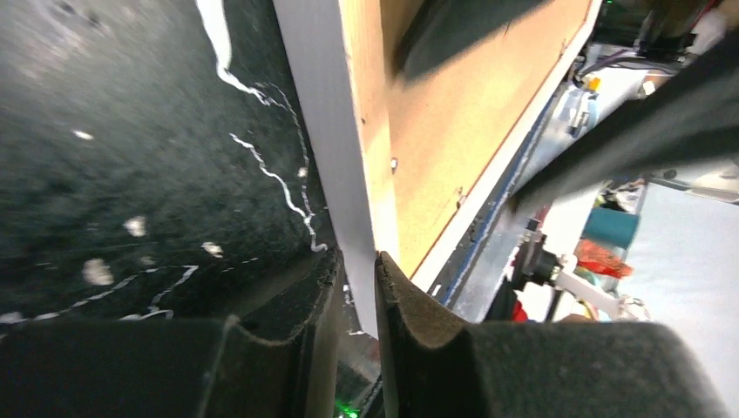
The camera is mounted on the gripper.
Operator: Say the depth of the spot at pixel (62, 87). I need it in centimetres.
Robot: About 6 centimetres.
Operator: I need the actual distance from the spot at pixel (316, 246) to the spot at pixel (62, 87), not the on-screen one. I need it in centimetres.
Robot: About 10 centimetres.
Operator: Let me know how far beyond the spot at pixel (54, 300) the spot at pixel (316, 246) sits along the viewing direction. I need it in centimetres.
Robot: About 7 centimetres.
Operator: Estimate how far from the lens the spot at pixel (73, 279) is. I need it in centimetres.
Robot: About 7 centimetres.
Operator: Which one is more in the foreground, the spot at pixel (217, 269) or the spot at pixel (271, 266)?
Robot: The spot at pixel (217, 269).
Operator: Give me the range from the camera to the spot at pixel (484, 67). I need it in centimetres.
Robot: About 21 centimetres.
